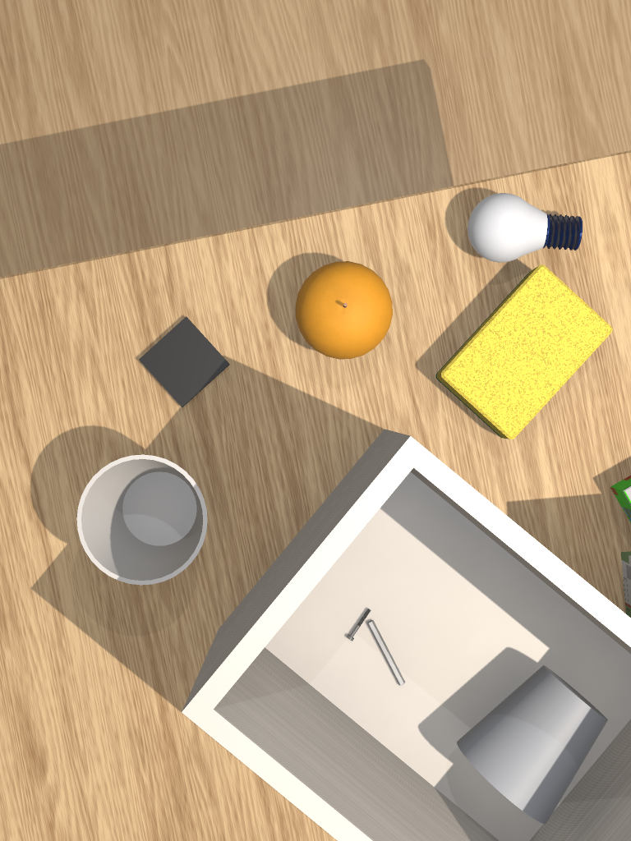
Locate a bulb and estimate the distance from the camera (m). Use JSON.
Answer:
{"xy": [518, 228], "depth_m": 0.747}

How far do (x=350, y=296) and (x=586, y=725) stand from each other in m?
0.343

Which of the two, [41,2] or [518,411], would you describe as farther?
[41,2]

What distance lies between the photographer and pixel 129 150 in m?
1.687

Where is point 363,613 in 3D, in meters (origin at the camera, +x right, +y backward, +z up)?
(0.037, -0.795, -0.148)

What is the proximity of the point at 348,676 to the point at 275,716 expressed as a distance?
15.1cm

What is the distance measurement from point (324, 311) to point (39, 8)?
121.0 cm

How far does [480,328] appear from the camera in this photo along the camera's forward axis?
77.5 cm

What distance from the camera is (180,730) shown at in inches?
31.46

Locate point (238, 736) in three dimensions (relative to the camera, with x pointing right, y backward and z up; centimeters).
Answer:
(-4.3, -57.9, -17.6)

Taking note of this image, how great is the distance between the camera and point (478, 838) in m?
0.758

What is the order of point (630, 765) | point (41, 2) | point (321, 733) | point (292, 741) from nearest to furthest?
1. point (292, 741)
2. point (321, 733)
3. point (630, 765)
4. point (41, 2)

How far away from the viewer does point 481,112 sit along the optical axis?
1687mm

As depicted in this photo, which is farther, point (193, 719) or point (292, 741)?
point (292, 741)

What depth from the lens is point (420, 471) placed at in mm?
577

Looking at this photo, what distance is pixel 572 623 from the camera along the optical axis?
0.795 metres

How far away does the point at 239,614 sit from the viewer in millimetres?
720

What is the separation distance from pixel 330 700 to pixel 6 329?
37.7cm
